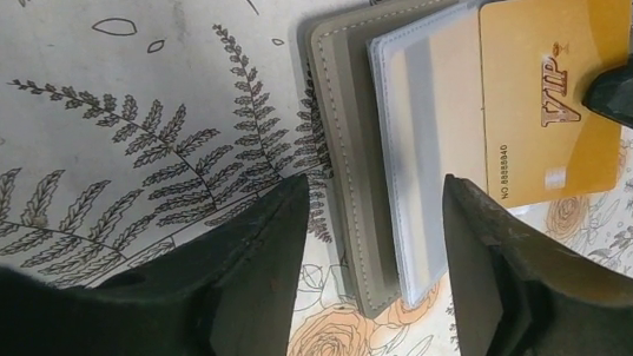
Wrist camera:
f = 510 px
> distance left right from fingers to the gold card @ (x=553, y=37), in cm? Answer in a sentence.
Seen from the wrist camera, the gold card @ (x=553, y=37) is offset from the fingertips by 6.1 centimeters right.
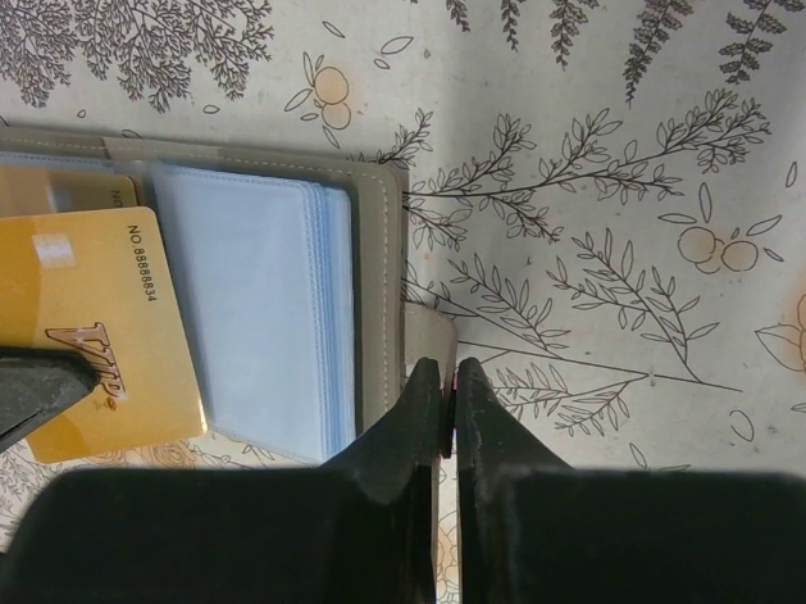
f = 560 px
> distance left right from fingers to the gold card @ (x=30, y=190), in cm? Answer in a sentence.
Seen from the wrist camera, the gold card @ (x=30, y=190) is offset from the fingertips by 13.6 centimeters left.
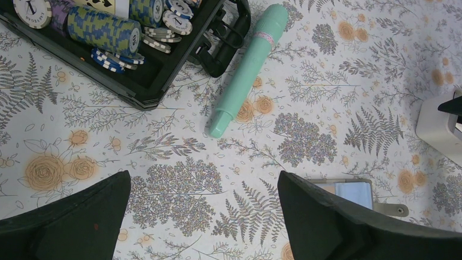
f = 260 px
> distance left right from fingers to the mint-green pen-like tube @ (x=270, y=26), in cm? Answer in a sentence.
Seen from the wrist camera, the mint-green pen-like tube @ (x=270, y=26) is offset from the fingertips by 9.6 centimeters right.
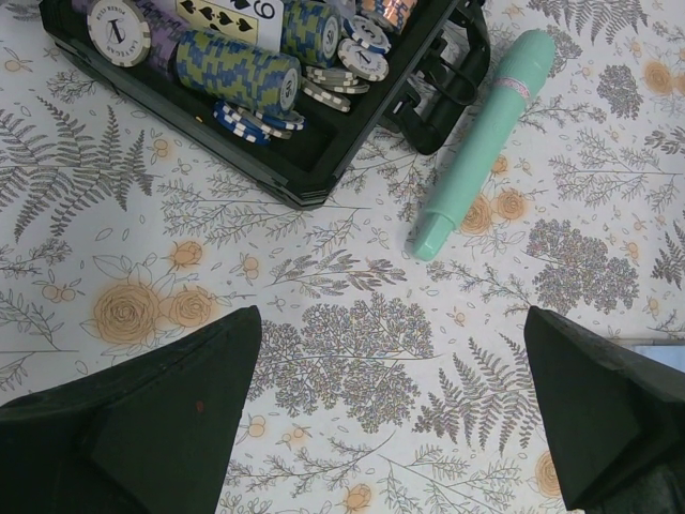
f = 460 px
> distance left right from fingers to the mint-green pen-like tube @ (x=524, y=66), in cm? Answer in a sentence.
Seen from the wrist camera, the mint-green pen-like tube @ (x=524, y=66) is offset from the fingertips by 10.9 centimeters right.
